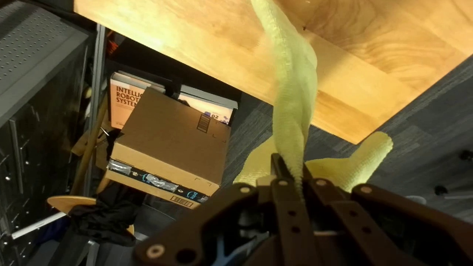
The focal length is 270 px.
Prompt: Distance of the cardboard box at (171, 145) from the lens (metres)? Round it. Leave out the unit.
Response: 0.84

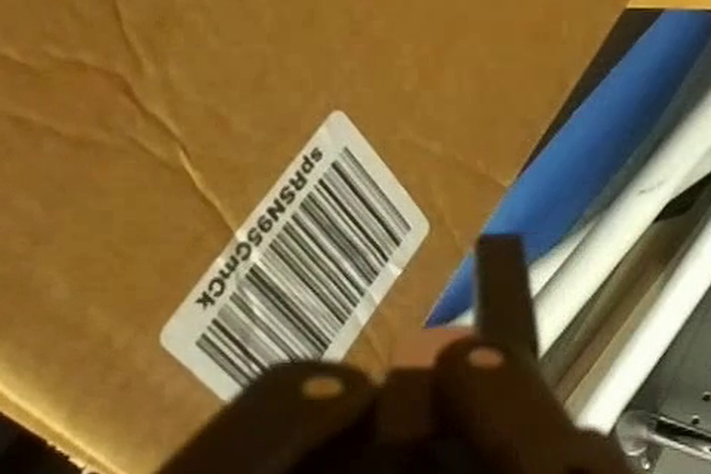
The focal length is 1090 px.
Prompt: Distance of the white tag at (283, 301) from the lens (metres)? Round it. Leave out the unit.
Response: 0.28

